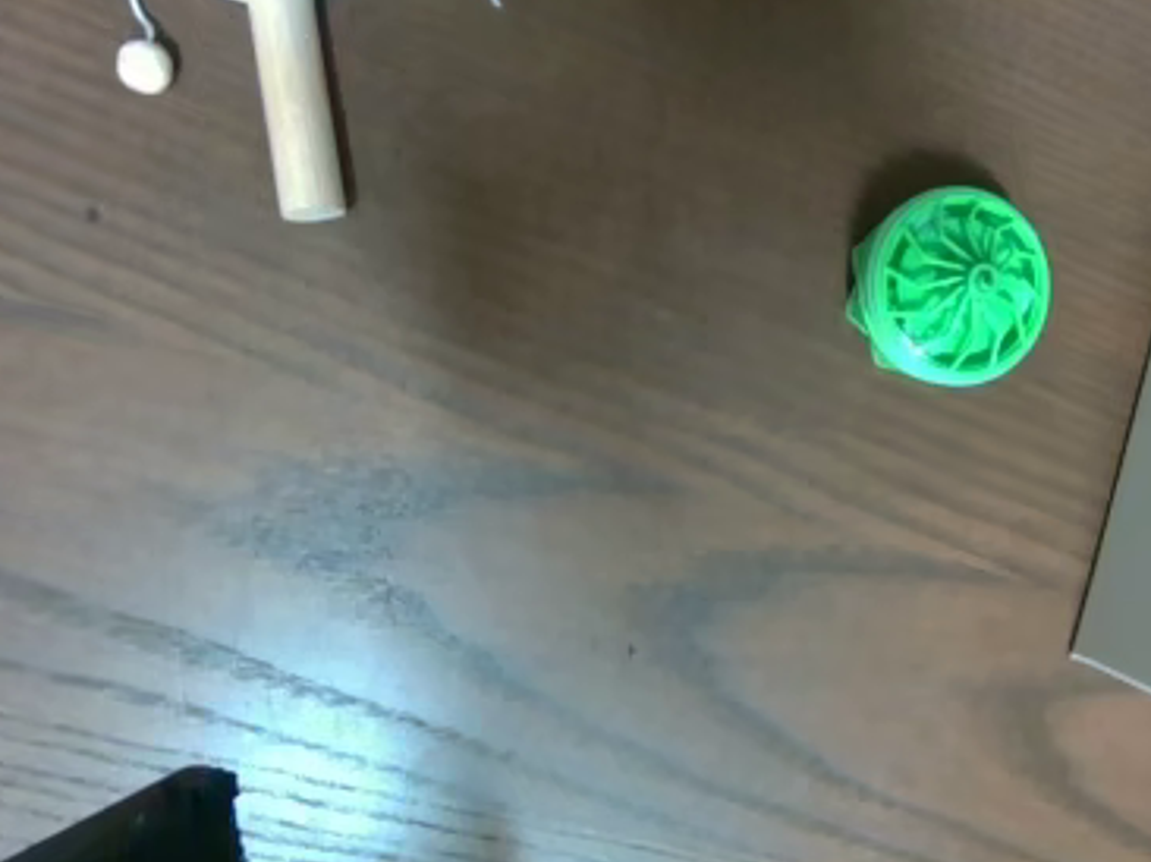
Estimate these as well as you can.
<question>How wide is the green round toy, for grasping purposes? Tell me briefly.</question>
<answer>I'd put it at 53 millimeters.</answer>
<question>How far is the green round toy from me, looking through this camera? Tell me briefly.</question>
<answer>I'd say 262 millimeters.</answer>
